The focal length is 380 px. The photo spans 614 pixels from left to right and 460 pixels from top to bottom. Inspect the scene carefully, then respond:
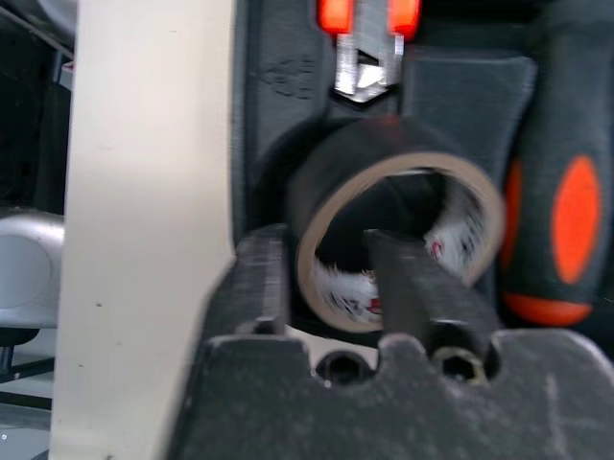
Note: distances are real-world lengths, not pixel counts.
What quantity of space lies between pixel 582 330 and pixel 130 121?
16.2 centimetres

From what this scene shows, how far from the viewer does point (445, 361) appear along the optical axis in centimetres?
6.1

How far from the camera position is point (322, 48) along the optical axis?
0.348ft

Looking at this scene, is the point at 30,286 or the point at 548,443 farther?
the point at 30,286

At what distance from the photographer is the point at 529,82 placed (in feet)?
0.33

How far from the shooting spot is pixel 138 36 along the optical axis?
0.14m

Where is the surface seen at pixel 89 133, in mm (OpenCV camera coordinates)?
(-82, -36, 144)

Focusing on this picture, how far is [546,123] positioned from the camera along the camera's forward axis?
0.10 meters

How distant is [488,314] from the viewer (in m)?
0.07

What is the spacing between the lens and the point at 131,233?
14.0cm

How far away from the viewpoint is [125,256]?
140 mm

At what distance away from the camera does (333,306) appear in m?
0.10

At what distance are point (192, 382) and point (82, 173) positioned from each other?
0.12 meters

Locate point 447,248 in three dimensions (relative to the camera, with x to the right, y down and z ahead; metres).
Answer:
(0.040, 0.006, 0.104)

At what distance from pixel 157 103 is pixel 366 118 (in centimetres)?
8.1

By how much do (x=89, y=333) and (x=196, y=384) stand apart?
0.11 metres

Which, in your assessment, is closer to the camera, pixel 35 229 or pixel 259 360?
pixel 259 360

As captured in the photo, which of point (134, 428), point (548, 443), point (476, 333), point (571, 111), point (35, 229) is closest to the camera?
point (548, 443)

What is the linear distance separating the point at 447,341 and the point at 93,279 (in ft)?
0.42

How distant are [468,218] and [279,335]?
6.7 centimetres

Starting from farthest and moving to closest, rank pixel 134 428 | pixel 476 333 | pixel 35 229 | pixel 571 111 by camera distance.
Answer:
pixel 35 229, pixel 134 428, pixel 571 111, pixel 476 333

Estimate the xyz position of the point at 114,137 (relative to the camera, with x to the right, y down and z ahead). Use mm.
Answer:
(-71, -35, 142)

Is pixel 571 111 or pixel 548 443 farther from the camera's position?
pixel 571 111
